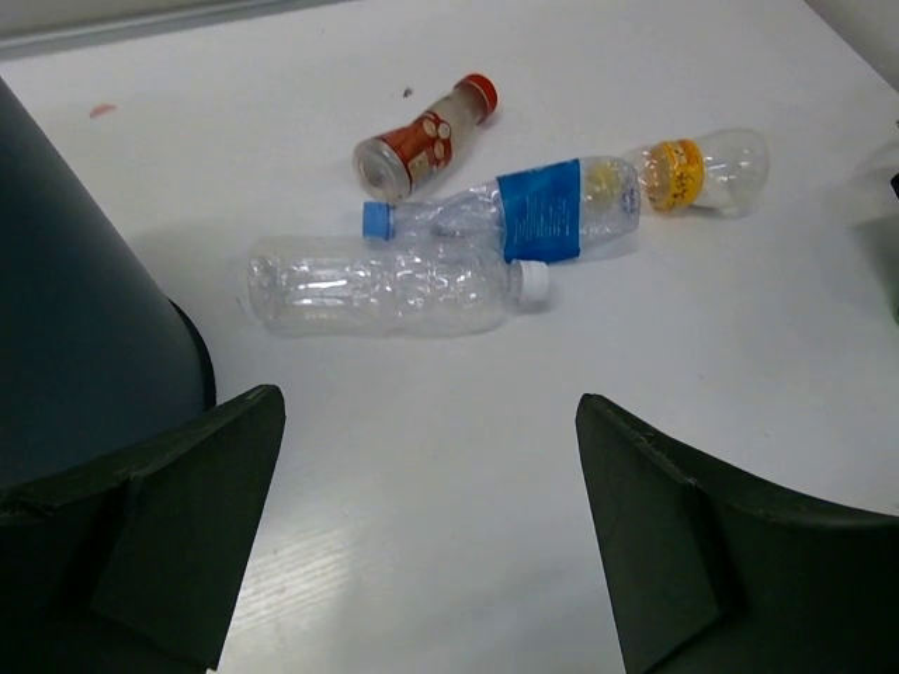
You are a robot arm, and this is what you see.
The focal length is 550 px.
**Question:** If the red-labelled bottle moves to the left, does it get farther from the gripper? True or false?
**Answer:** True.

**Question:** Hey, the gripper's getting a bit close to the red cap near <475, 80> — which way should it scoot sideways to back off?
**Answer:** left

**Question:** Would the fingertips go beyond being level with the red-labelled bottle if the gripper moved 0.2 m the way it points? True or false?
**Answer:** False.

